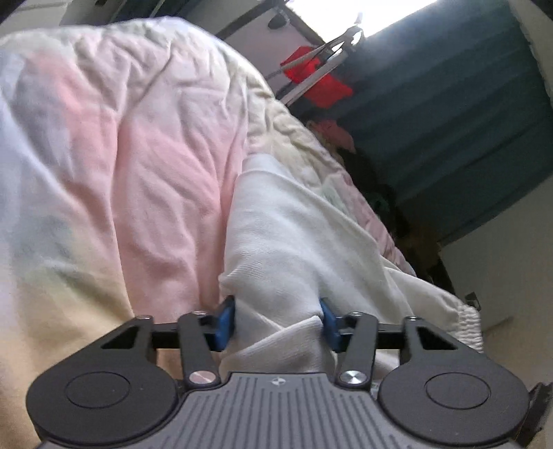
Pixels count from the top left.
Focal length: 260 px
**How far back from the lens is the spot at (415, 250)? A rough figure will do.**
1.6 m.

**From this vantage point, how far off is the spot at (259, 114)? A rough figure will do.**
Approximately 0.4 m.

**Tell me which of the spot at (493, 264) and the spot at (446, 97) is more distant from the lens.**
The spot at (493, 264), I'd say.

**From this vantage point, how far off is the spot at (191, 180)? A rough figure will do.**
About 0.2 m.

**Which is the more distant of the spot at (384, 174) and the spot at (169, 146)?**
The spot at (384, 174) is the farther one.

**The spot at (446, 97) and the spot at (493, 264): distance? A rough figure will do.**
It's about 1.2 m.

